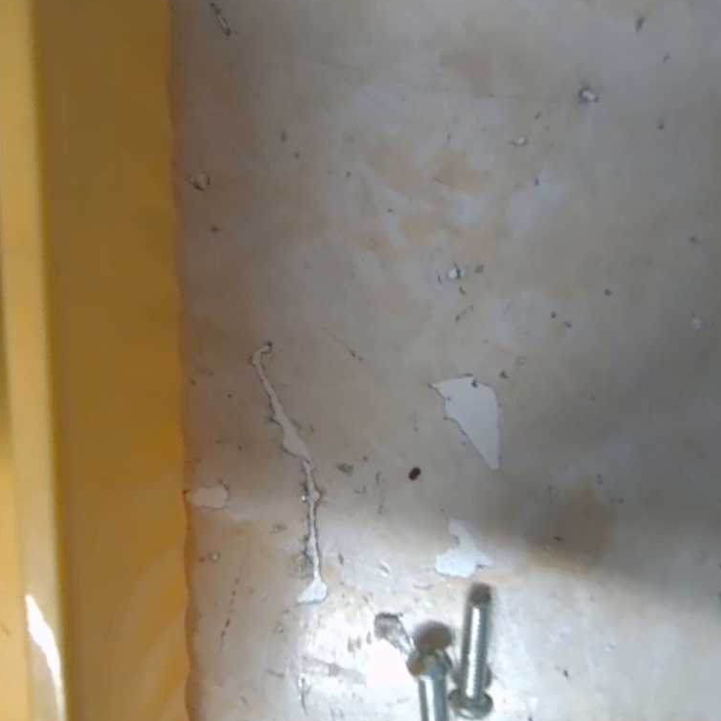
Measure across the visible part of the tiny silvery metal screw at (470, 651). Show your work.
True span ≈ 2.9 cm
Edge pixels: (470, 718), (471, 587)
Span in the image = sqrt((471 - 470)^2 + (718 - 587)^2) = 131 px
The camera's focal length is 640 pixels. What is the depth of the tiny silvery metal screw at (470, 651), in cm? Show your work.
Depth = focal length * true span / span in the image = 640 * 2.9 / 131 = 14.2 cm
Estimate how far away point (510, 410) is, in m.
0.135
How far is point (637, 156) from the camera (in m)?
0.124
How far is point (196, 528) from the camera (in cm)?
15.0
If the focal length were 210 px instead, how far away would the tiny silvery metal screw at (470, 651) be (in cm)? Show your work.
Depth = focal length * true span / span in the image = 210 * 2.9 / 131 = 4.6 cm
